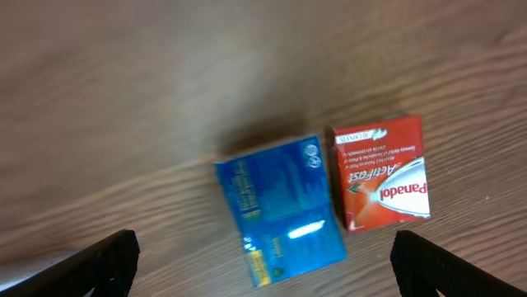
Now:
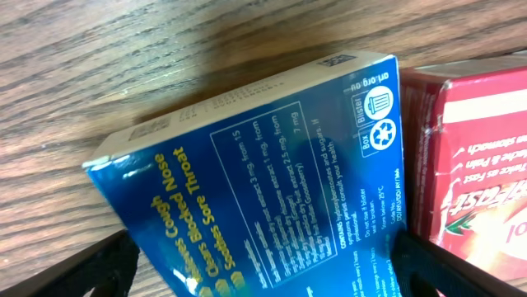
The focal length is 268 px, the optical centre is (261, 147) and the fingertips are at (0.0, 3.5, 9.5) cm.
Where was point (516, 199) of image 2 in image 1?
[377, 177]
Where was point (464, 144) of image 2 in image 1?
[346, 152]
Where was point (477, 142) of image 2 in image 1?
[350, 151]
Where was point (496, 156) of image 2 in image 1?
[360, 156]
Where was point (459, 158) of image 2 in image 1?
[345, 157]
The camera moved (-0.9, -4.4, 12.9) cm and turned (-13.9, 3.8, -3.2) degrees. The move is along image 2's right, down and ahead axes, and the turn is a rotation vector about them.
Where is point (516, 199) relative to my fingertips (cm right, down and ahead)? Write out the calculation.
Match in image 1: (377, 177)
Lens distortion: small
Corrected for the turn = (377, 177) rotated by (13.9, -3.8, 3.2) degrees = (356, 118)
Parallax in x = 356 - 516 = -160 px
Pixels from centre = 356 - 261 = 95 px
Depth = (focal length × move right - pixels from centre × move ahead) / parallax = (268 × (-0.9) - 95 × 12.9) / (-160) = (-241.2 - 1225.5) / (-160) = -1466.7 / (-160) = 9.2 cm
Right of the camera ≈ 8.9 cm
Down from the camera ≈ 1.8 cm
Offset = (right, down, depth) - fingertips = (8.9, 1.8, 9.2) - (0.0, 3.5, 9.5) = (8.9, -1.7, -0.3) cm
Between the fingers? no
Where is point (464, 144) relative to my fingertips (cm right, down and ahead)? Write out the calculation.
Match in image 1: (346, 152)
Lens distortion: small
Corrected for the turn = (346, 152) rotated by (13.9, -3.8, 3.2) degrees = (330, 91)
Parallax in x = 330 - 464 = -134 px
Pixels from centre = 330 - 261 = 69 px
Depth = (focal length × move right - pixels from centre × move ahead) / parallax = (268 × (-0.9) - 69 × 12.9) / (-134) = (-241.2 - 890.1) / (-134) = -1131.3 / (-134) = 8.4 cm
Right of the camera = (x - centre x) × depth / focal length = (464 - 261) × 8.4 / 268 = 6.4 cm
Down from the camera = (y - centre y) × depth / focal length = (144 - 147) × 8.4 / 268 = -0.1 cm
Offset = (right, down, depth) - fingertips = (6.4, -0.1, 8.4) - (0.0, 3.5, 9.5) = (6.4, -3.6, -1.1) cm
Between the fingers? no
